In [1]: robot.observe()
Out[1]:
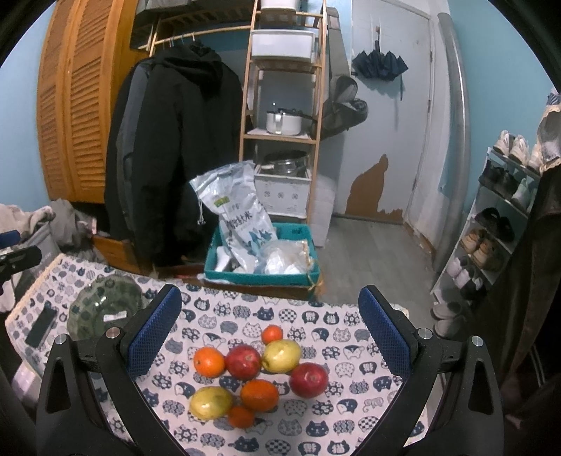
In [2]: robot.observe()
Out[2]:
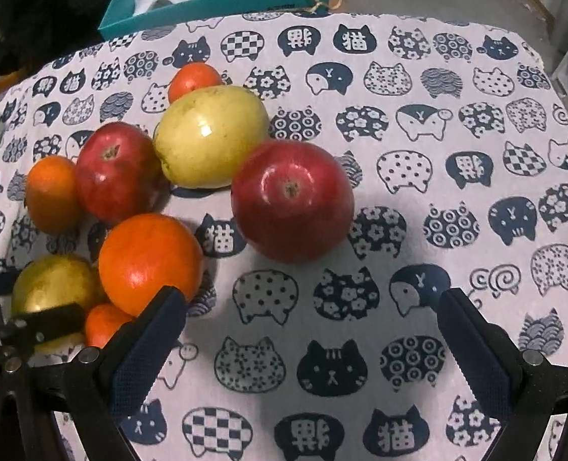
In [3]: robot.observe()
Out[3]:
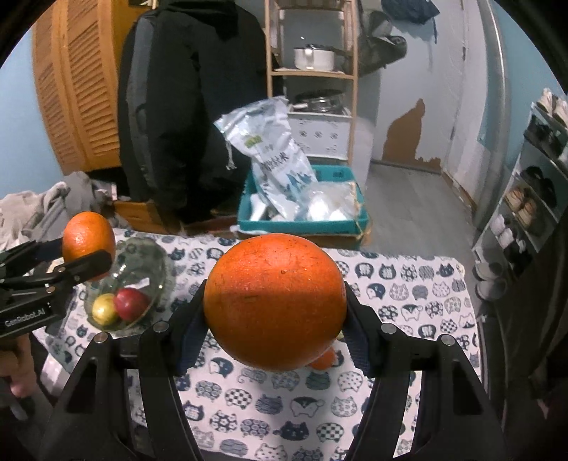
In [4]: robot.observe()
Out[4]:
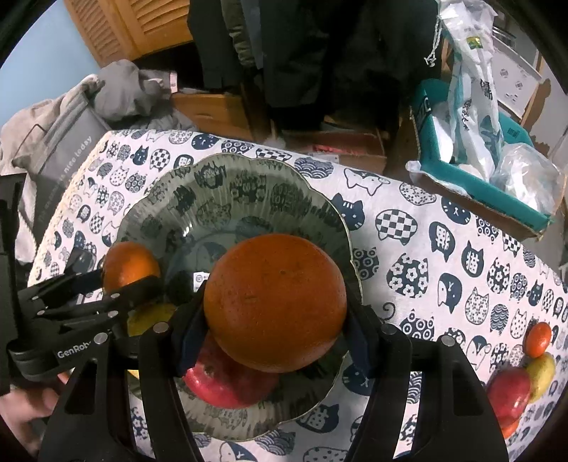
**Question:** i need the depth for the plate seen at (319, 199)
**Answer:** 6 inches.

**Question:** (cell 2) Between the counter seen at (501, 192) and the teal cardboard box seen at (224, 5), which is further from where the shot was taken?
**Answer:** The teal cardboard box.

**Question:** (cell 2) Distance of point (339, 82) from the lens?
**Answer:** 9 inches.

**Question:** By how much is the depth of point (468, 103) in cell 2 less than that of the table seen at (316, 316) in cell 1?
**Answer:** 10 inches.

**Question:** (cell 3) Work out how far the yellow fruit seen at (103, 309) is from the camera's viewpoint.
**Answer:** 12 inches.

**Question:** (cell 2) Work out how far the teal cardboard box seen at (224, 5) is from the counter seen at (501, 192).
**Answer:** 16 inches.

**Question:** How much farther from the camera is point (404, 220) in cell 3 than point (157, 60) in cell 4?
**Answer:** 20 inches.

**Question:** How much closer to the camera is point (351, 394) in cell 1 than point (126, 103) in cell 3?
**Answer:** 7 inches.

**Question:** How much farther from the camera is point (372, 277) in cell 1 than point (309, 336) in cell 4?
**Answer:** 42 inches.

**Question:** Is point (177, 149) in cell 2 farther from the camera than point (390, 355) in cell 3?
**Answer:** Yes.

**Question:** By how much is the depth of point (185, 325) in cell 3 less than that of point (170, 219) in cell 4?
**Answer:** 7 inches.

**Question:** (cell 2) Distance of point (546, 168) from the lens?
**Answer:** 7 inches.

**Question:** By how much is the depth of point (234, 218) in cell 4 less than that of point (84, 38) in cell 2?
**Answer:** 12 inches.

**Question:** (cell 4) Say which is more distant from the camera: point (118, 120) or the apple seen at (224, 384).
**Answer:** Point (118, 120).

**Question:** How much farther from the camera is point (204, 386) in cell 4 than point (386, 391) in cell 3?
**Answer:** 3 inches.

